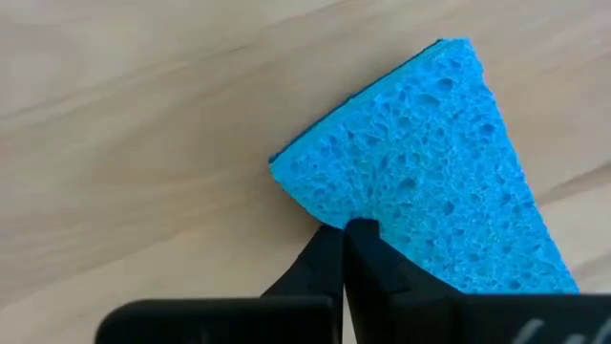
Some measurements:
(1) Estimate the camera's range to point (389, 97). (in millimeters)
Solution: 89 millimeters
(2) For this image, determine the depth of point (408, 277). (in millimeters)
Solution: 64 millimeters
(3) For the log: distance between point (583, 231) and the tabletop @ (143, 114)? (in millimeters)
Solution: 169 millimeters
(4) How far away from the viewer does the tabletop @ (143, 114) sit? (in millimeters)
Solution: 85 millimeters
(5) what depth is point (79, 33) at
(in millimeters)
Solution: 77 millimeters
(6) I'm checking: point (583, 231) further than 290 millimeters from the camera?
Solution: Nope
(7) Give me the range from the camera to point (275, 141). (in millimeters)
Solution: 94 millimeters
